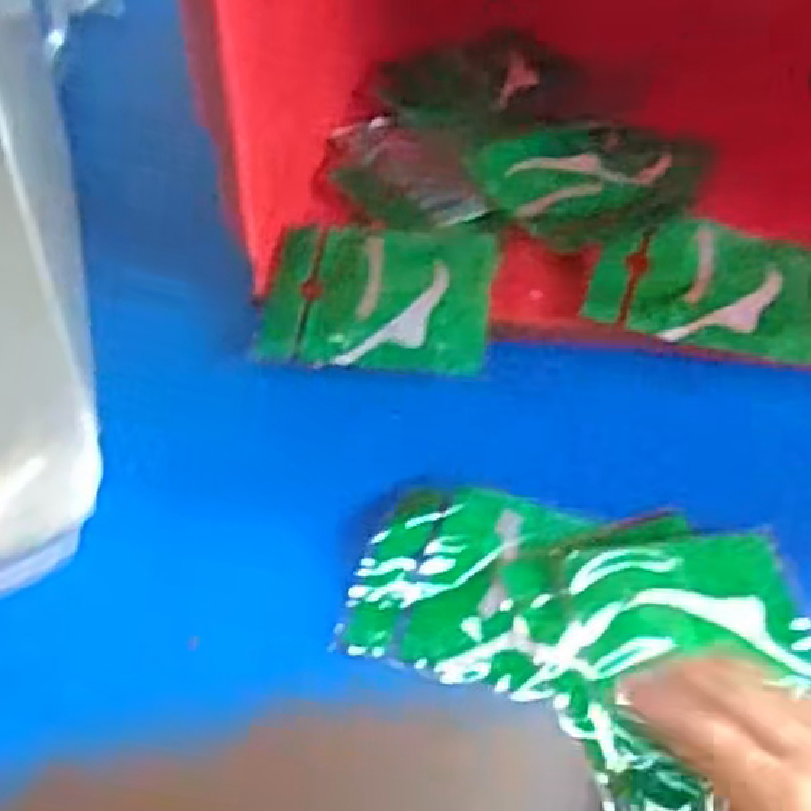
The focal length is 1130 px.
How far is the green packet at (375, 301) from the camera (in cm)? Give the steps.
Endpoints: (267, 294), (490, 306)
Physical size: about 12.9 cm
Size in pixels = sqrt((490 - 267)^2 + (306 - 294)^2) = 223 px
Depth = focal length * physical size / size in pixels = 1130 * 12.9 / 223 = 65.4 cm
